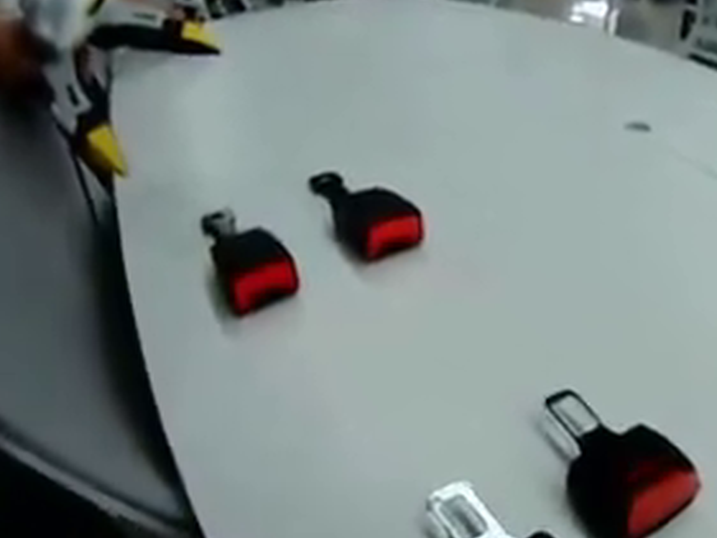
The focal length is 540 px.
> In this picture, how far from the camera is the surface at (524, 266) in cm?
36.8 centimeters.
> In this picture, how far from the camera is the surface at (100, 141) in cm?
39.9 centimeters.
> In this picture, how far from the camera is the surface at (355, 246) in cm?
39.4 centimeters.
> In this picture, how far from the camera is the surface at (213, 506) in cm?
23.8 centimeters.
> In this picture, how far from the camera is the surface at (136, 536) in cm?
22.2 centimeters.
